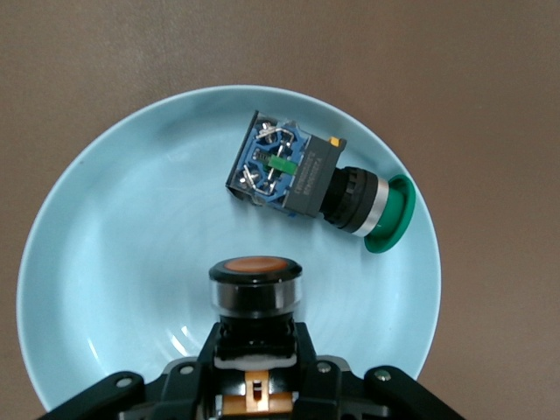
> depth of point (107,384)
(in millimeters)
108 mm.
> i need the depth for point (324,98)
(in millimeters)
170 mm.
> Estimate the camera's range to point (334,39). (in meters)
0.169 m.
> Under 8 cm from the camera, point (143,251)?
No.
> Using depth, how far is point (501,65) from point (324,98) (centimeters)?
10.7 cm.
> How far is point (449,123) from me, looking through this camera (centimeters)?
18.4 cm.
